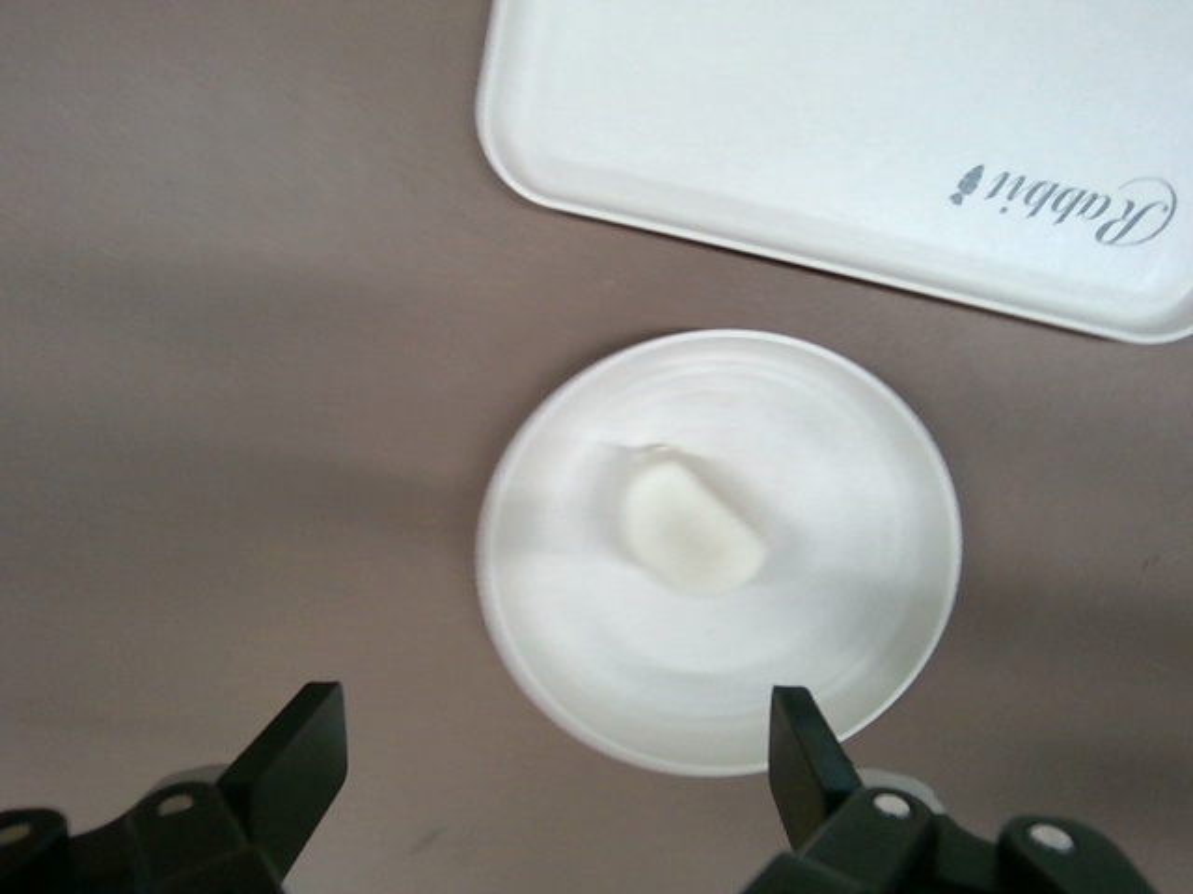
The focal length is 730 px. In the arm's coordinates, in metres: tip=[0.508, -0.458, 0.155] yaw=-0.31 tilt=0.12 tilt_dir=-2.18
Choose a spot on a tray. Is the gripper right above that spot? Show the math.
Tray: at (988, 157)
Going straight down, the gripper lands at: (592, 521)
Error right in the picture: about 0.159 m
Error up in the picture: about 0.149 m
Picture right, in the arm's axes = (cos(yaw), sin(yaw)) = (cos(-0.31), sin(-0.31)) = (0.952, -0.305)
Picture up, in the arm's axes = (-sin(yaw), cos(yaw)) = (0.305, 0.952)
Move = error right * picture right + error up * picture up = 0.159 * (0.952, -0.305) + 0.149 * (0.305, 0.952) = (0.197, 0.093) m
Goal = tip + move = (0.508, -0.458) + (0.197, 0.093) = (0.705, -0.365) m
Distance to move = sqrt(0.197^2 + 0.093^2) = 0.218 m
Lined up (within 0.02 m)? 0.218 >= 0.02, so no
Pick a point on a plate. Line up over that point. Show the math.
Plate: at (806, 455)
Going straight down, the gripper lands at: (592, 521)
Error right in the picture: about 0.094 m
Error up in the picture: about 0.029 m
Picture right, in the arm's axes = (cos(yaw), sin(yaw)) = (cos(-0.31), sin(-0.31)) = (0.952, -0.305)
Picture up, in the arm's axes = (-sin(yaw), cos(yaw)) = (0.305, 0.952)
Move = error right * picture right + error up * picture up = 0.094 * (0.952, -0.305) + 0.029 * (0.305, 0.952) = (0.098, -0.001) m
Goal = tip + move = (0.508, -0.458) + (0.098, -0.001) = (0.606, -0.459) m
Distance to move = sqrt(0.098^2 + (-0.001)^2) = 0.098 m
Lined up already (within 0.02 m)? 0.098 >= 0.02, so no
